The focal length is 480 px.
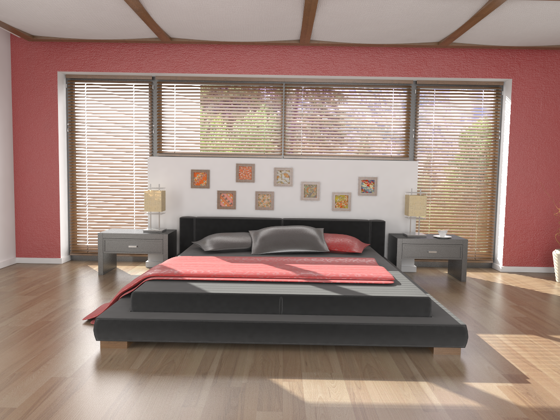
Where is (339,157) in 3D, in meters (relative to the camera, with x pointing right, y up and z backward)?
(0.67, 0.59, -5.45)

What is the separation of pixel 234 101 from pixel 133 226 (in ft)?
5.95

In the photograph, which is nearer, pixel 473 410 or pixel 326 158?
pixel 473 410

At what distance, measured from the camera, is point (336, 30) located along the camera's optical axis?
14.4ft

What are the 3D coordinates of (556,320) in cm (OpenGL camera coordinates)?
(204, -82, -358)

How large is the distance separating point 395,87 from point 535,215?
208 centimetres

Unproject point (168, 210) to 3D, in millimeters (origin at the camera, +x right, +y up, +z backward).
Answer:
(-1210, -9, -5245)

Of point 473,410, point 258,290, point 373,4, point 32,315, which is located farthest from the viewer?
point 373,4

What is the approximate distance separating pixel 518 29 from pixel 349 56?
1.66m

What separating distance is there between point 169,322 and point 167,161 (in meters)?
2.70

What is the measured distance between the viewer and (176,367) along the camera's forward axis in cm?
260

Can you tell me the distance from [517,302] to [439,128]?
2.19 m

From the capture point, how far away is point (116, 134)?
552cm

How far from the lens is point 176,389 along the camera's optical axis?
235cm

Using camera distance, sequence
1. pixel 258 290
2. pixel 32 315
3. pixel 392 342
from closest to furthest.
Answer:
pixel 392 342
pixel 258 290
pixel 32 315

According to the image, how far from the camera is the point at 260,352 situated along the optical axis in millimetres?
2847

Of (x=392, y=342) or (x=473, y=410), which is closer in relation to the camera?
(x=473, y=410)

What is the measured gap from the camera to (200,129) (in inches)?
217

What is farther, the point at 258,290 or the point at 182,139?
the point at 182,139

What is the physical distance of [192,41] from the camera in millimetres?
4910

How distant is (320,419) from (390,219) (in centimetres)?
341

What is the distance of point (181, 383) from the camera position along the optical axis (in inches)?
95.0

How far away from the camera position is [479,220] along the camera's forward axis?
550cm
